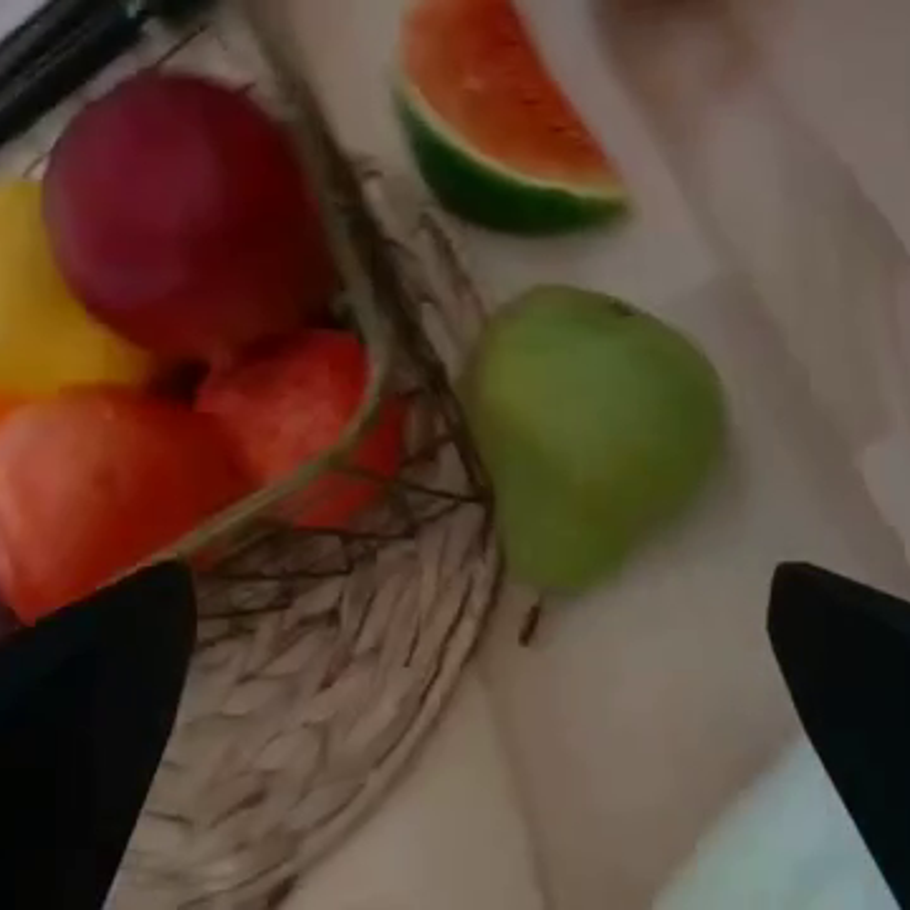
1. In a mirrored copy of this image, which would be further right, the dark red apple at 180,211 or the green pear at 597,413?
the dark red apple
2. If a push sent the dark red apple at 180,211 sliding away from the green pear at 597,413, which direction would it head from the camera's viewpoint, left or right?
left
